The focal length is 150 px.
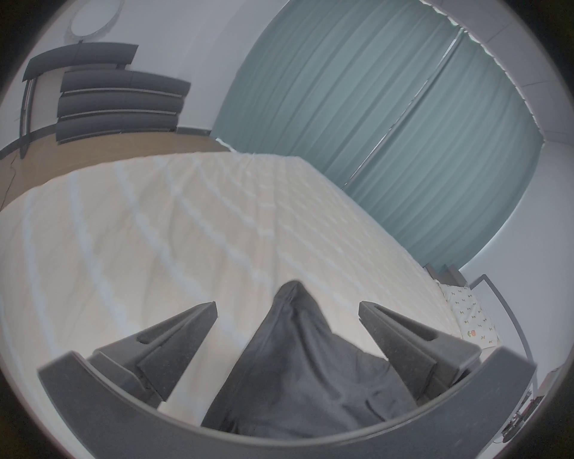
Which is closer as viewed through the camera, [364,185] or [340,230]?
[340,230]

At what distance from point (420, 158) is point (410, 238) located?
0.743m

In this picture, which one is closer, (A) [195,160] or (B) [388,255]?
(A) [195,160]

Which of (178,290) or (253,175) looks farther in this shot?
(253,175)

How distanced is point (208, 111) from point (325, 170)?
1.553 metres

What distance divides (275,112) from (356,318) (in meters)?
1.720

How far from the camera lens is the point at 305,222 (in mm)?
397

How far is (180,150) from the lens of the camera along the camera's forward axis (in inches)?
48.30

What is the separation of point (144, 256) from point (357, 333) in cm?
32.3

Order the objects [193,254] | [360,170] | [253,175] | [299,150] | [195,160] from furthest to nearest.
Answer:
[299,150]
[360,170]
[253,175]
[195,160]
[193,254]

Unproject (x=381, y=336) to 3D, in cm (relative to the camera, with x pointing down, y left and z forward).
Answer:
(5.4, -4.9, 6.1)

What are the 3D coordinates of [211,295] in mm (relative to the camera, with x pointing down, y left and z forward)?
(72, 81, 153)

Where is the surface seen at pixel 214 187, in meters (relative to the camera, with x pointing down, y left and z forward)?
(-0.084, 0.141, 0.286)

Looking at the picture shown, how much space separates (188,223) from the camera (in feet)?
0.656

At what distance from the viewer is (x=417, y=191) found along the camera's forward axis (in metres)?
1.082

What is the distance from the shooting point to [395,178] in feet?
3.681

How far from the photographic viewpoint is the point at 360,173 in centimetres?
122.9

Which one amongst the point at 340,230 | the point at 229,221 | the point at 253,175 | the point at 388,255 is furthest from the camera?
the point at 388,255

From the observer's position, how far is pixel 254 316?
0.162 m

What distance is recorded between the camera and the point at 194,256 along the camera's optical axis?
6.84 inches

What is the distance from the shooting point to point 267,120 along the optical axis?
138.3 cm

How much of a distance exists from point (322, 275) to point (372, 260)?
0.925 feet

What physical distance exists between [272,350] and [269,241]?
0.549ft
